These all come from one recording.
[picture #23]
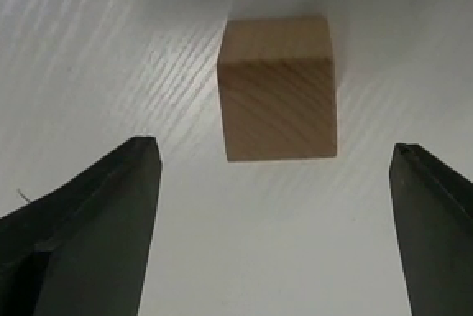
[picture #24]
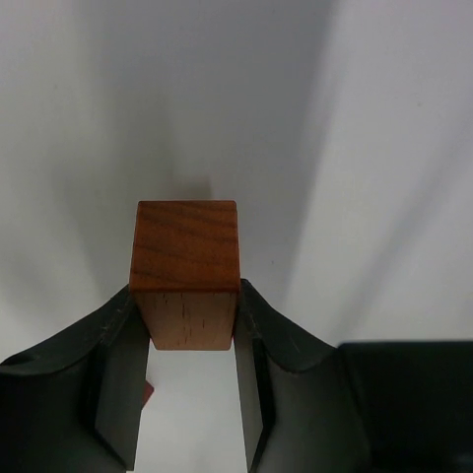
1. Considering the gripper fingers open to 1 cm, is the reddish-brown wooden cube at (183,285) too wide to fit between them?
Yes
